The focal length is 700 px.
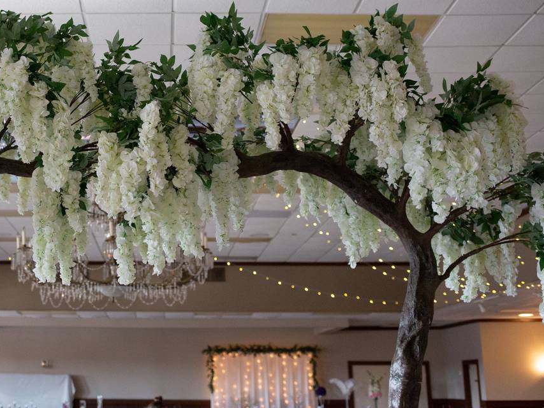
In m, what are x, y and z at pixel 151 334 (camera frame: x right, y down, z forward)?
(-2.70, 2.93, 15.72)

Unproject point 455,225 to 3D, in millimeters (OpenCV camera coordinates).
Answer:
(995, 116, 3778)

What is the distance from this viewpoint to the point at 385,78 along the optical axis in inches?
113

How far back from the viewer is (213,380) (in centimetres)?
1545

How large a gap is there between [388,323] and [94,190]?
12.7m

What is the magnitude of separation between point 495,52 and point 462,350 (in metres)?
11.6

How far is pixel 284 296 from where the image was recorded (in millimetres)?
12787

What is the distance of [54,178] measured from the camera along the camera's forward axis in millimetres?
2644

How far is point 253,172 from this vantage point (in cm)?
305

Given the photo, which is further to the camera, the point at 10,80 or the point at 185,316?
the point at 185,316

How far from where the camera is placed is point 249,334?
16.0 meters

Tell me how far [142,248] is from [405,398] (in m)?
1.33

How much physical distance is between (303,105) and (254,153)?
628 mm

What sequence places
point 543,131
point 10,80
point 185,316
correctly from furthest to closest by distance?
point 185,316 > point 543,131 > point 10,80

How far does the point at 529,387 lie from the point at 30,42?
1362 cm

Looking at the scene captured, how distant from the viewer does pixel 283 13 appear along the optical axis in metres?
4.34

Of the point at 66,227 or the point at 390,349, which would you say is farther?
the point at 390,349

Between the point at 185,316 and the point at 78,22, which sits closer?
the point at 78,22

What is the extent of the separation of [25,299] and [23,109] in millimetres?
10430

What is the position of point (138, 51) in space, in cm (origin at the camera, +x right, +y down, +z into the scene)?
(-92, -105, 484)

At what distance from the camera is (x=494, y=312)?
1266 cm

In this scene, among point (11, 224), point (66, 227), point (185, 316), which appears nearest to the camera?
point (66, 227)

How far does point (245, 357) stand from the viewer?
621 inches
